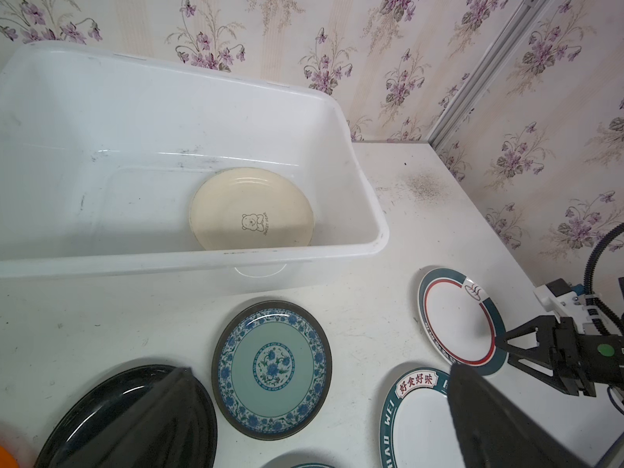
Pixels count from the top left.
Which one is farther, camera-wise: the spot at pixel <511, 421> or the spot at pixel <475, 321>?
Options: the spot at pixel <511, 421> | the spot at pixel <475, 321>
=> the spot at pixel <475, 321>
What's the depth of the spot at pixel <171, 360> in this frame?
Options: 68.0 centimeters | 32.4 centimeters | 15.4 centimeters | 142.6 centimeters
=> 32.4 centimeters
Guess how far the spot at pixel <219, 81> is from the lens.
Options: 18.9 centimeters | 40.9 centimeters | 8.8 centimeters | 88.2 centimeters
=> 40.9 centimeters
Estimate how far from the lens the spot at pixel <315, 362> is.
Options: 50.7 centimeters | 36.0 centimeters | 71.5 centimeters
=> 36.0 centimeters
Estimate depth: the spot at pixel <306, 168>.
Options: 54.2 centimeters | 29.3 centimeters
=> 54.2 centimeters
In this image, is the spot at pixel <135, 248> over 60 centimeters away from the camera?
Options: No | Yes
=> No
